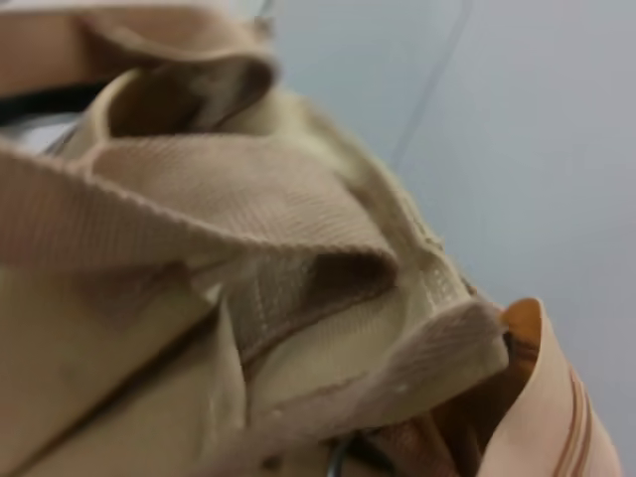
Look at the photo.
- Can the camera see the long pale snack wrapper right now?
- No.
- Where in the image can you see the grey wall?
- [537, 149]
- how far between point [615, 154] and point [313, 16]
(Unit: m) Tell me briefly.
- About 0.52 m.
